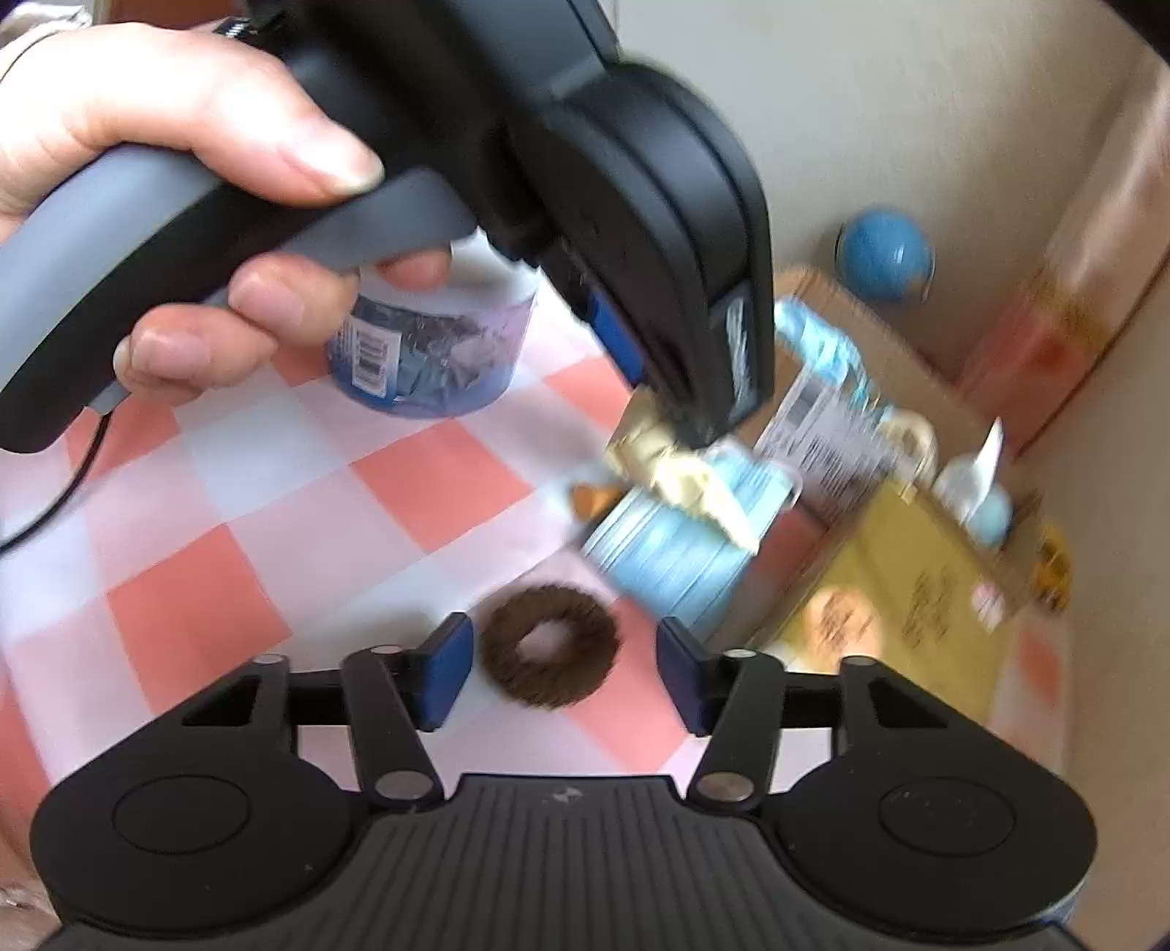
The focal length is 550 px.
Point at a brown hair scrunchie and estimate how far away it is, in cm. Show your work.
Position in the image: (578, 668)
Edges: (491, 616), (607, 674)
Size in pixels = √((607 − 491)² + (674 − 616)²) = 130 px
Real size ≈ 4.5 cm
Depth = focal length × real size ÷ size in pixels = 550 × 4.5 ÷ 130 = 19.0 cm
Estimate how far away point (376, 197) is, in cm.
8.6
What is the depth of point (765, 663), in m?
0.092
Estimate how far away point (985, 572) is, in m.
0.198
